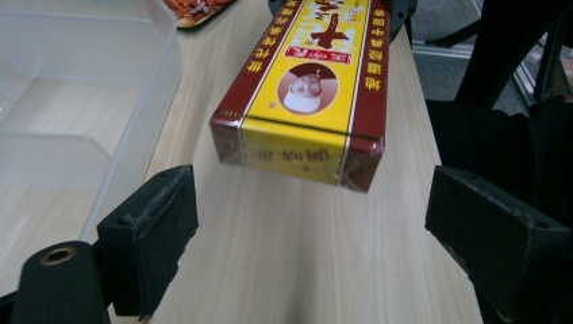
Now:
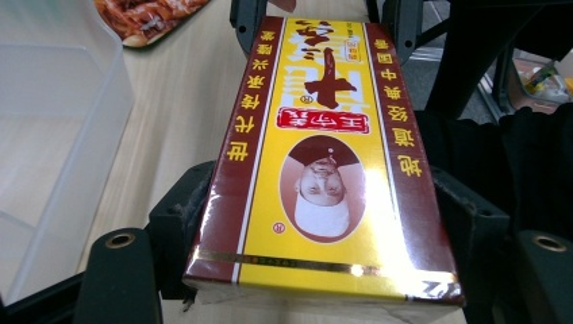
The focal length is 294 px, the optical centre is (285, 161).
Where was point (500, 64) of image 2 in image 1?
[545, 63]
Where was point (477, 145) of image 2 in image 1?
[504, 133]
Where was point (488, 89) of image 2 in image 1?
[530, 89]
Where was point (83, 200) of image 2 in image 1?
[143, 146]
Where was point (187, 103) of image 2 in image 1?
[227, 77]
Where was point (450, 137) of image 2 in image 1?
[476, 124]
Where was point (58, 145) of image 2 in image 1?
[120, 106]
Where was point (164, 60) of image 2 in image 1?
[208, 39]
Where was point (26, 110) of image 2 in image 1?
[95, 77]
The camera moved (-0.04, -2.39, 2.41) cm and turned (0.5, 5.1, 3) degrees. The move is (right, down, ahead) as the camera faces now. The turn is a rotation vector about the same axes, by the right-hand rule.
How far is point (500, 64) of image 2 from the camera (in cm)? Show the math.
Match in image 1: (545, 63)
Lens distortion: small
Corrected for the turn = (545, 63) rotated by (-0.5, -5.1, -3) degrees = (496, 61)
Parallax in x = 496 - 500 = -4 px, too small to triangulate
Depth ≈ 117.9 cm
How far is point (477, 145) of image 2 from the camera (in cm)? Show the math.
Match in image 1: (504, 133)
Lens distortion: small
Corrected for the turn = (504, 133) rotated by (-0.5, -5.1, -3) degrees = (464, 127)
Parallax in y = 127 - 145 = -18 px
Pixels from centre = 127 - 161 = -34 px
Depth = (focal length × move down - pixels from centre × move ahead) / parallax = (294 × (-2.39) - (-34) × 2.41) / (-18) = (-702.66 - (-81.94)) / (-18) = -620.72 / (-18) = 34.5 cm
